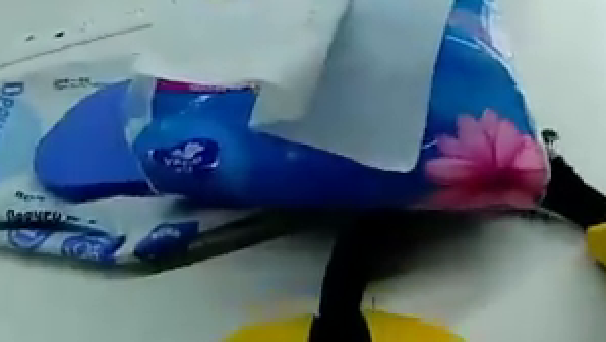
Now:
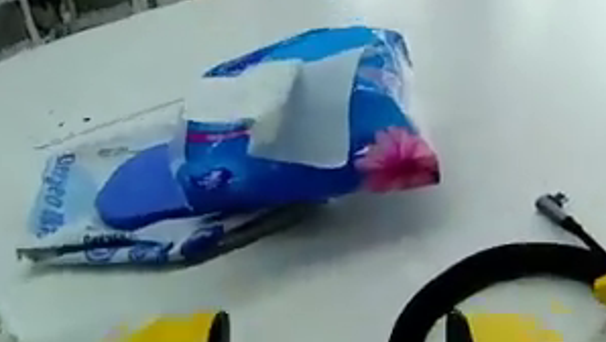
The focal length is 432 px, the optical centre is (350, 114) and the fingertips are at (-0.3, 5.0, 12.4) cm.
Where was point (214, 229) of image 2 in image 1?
[185, 225]
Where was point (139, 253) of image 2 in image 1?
[76, 246]
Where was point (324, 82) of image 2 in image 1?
[393, 24]
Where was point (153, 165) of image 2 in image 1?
[110, 115]
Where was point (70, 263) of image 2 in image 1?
out of view
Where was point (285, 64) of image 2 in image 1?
out of view
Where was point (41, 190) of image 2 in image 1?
out of view
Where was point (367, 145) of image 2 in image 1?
[440, 137]
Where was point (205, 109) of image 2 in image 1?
[193, 42]
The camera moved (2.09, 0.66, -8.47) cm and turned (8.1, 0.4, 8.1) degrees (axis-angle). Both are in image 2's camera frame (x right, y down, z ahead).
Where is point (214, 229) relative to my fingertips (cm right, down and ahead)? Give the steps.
In image 1: (185, 225)
Lens distortion: noticeable, but triangulation still works here
Without the rotation = (185, 225) rotated by (-8.1, -0.4, -8.1) degrees = (196, 317)
Parallax in y = 317 − 229 = 88 px
Pixels from centre = 317 − 114 = 203 px
Depth = (focal length × move down − pixels from centre × move ahead) ÷ parallax = (432 × 0.66 − 203 × (-8.47)) ÷ 88 = (285.12 − (-1719.41)) ÷ 88 = 2004.53 ÷ 88 = 22.8 cm
Right of the camera ≈ -7.6 cm
Down from the camera ≈ 6.4 cm
Offset = (right, down, depth) − fingertips = (-7.6, 6.4, 22.8) − (-0.3, 5.0, 12.4) = (-7.3, 1.4, 10.4) cm
Would closing now pinch that exact spot? no
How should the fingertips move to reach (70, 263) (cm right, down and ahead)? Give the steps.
In image 1: out of view, so can't triangulate
Depth by eye ≈ 20.7 cm
Right of the camera ≈ -16.7 cm
Down from the camera ≈ 8.9 cm
Offset = (right, down, depth) − fingertips = (-16.7, 8.9, 20.7) − (-0.3, 5.0, 12.4) = (-16.4, 3.9, 8.3) cm
Would closing now pinch that exact spot? no
